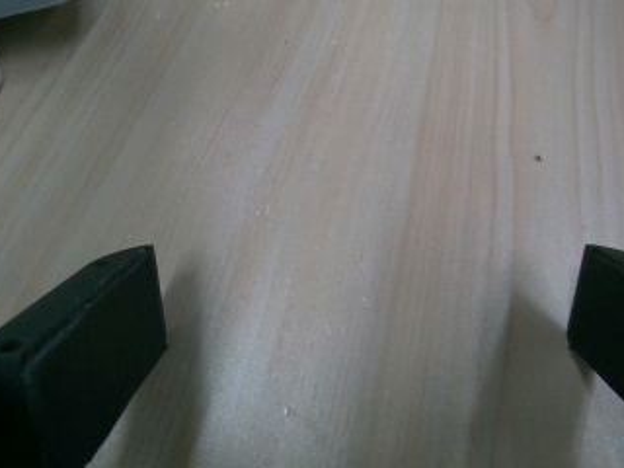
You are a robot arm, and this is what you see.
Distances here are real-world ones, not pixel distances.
The point at (x=316, y=80) and the point at (x=556, y=312) sit about 9.5 centimetres from each other.
The camera is separated from the point at (x=556, y=402) by 9.0 centimetres.
Relative to the camera, the point at (x=316, y=80) sits at a depth of 13.4 centimetres.
